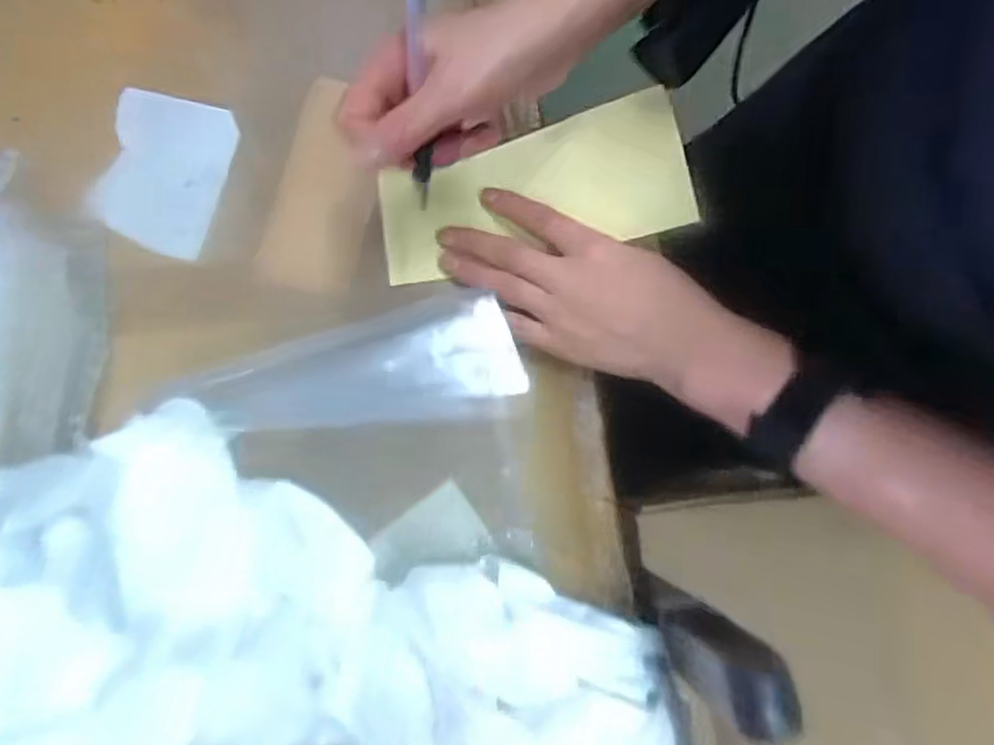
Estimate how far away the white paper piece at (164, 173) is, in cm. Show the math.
Opposite edges: (189, 100), (145, 248)
Actual size ≈ 10.1 cm
Size in the image = √((189 − 145)² + (248 − 100)²) = 154 px
Focal length ≈ 700 px
Depth = focal length × actual size ÷ size in the image = 700 × 10.1 ÷ 154 = 45.9 cm
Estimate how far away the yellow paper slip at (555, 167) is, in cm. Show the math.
Opposite edges: (383, 235), (686, 155)
Actual size ≈ 19.2 cm
Size in the image = √((686 − 383)² + (235 − 155)²) = 313 px
Depth = focal length × actual size ÷ size in the image = 700 × 19.2 ÷ 313 = 42.9 cm
